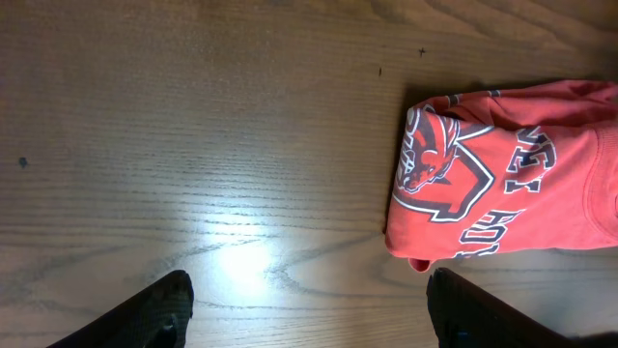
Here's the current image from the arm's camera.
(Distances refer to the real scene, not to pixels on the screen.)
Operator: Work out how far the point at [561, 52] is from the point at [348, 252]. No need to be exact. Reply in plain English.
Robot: The vector from the point at [561, 52] to the point at [348, 252] has a length of 270 mm.
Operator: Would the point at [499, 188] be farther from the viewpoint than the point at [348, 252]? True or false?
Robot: false
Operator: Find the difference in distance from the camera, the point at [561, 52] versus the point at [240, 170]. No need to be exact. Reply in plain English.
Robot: Measured from the camera, the point at [561, 52] sits behind the point at [240, 170] by 43 mm.
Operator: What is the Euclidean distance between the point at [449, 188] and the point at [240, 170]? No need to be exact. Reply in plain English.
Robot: The point at [449, 188] and the point at [240, 170] sit about 164 mm from each other.
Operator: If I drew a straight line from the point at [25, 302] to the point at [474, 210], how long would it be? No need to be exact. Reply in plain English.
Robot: Between the point at [25, 302] and the point at [474, 210], the distance is 356 mm.
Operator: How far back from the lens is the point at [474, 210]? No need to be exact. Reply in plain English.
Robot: Seen from the camera, the point at [474, 210] lies at a depth of 256 mm.
